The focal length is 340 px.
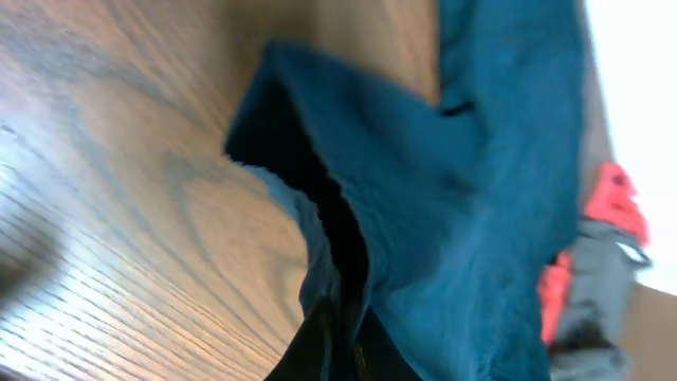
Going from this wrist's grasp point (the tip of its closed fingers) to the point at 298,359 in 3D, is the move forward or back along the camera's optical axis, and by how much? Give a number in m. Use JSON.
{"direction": "back", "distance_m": 0.036}

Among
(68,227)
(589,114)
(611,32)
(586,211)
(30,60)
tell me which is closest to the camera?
(30,60)

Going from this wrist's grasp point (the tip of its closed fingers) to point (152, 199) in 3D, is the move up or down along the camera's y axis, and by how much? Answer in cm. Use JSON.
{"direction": "up", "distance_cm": 2.8}

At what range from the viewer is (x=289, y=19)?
0.258 meters

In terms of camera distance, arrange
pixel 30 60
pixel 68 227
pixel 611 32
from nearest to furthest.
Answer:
pixel 30 60 → pixel 68 227 → pixel 611 32

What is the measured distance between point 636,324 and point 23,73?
1208mm

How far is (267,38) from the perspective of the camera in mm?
251

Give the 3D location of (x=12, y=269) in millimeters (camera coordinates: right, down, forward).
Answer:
(-188, 45, 194)

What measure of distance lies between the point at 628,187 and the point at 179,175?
81.9cm

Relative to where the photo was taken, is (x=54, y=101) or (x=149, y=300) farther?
(x=149, y=300)

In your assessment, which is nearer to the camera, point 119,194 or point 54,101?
point 54,101

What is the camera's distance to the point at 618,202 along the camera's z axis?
0.671 meters

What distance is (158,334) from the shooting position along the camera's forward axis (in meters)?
0.245

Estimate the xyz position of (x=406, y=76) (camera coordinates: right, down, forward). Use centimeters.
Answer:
(6.3, -11.0, 33.2)

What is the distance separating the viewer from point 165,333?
0.248 meters

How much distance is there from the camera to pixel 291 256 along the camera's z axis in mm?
296

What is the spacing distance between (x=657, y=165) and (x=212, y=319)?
0.786 m

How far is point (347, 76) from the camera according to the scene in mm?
299

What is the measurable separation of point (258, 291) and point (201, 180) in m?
0.104

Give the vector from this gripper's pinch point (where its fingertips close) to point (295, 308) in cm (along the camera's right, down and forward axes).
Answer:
(-4.0, 7.2, 21.3)

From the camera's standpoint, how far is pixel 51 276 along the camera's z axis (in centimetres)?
20.5

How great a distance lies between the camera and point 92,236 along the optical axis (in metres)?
0.213

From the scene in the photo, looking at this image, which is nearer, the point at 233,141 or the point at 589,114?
the point at 233,141

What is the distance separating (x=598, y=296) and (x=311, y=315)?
0.747 metres

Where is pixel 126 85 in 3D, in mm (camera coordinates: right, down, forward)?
(-132, -65, 209)

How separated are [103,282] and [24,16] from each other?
15.6cm

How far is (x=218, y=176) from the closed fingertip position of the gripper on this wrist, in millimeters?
183
